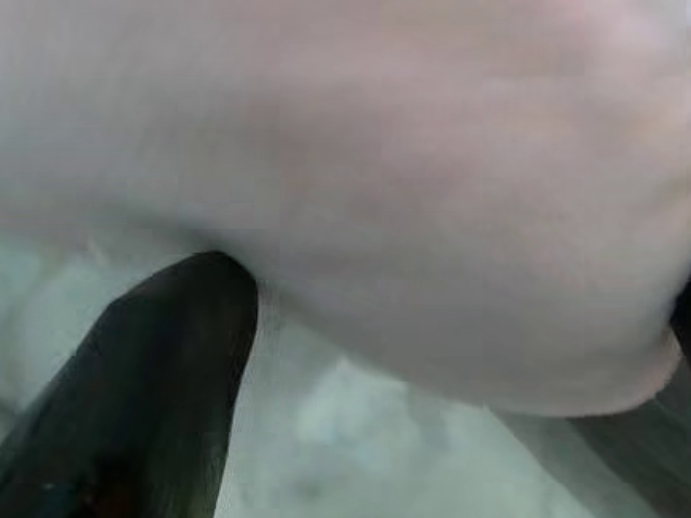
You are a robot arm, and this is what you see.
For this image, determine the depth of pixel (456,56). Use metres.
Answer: 0.065 m
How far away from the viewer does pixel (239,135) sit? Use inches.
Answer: 2.8 in
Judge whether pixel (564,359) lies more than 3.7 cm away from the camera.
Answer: yes
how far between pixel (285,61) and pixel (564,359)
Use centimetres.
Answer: 5.2 cm
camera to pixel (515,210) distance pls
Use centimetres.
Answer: 6.8 cm
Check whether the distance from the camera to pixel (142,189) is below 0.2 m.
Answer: yes
